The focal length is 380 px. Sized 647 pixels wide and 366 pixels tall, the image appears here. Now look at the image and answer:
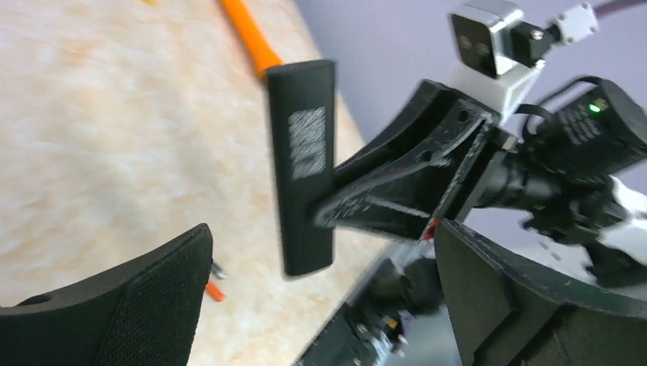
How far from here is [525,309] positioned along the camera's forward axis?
8.5 cm

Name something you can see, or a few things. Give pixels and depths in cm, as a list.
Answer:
- printed label [307, 143]: 21.4 cm

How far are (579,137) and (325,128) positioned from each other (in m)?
0.176

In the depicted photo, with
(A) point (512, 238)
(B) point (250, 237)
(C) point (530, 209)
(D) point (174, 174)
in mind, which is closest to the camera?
(C) point (530, 209)

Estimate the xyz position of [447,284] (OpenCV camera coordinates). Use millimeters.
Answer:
(45, 37, 136)

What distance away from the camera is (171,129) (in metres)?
0.475

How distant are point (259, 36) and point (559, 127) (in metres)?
0.502

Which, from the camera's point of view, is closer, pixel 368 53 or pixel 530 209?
pixel 530 209

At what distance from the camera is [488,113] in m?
0.224

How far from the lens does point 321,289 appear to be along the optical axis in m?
0.588

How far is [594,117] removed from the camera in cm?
24.1

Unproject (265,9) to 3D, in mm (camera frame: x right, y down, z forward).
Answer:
(-116, -345, 742)

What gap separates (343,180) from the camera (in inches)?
9.83

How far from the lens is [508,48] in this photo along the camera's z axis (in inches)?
8.78

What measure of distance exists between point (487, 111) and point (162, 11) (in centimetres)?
48.7

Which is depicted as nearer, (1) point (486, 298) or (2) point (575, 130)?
(1) point (486, 298)

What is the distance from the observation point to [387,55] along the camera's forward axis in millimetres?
835

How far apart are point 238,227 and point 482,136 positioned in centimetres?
35.7
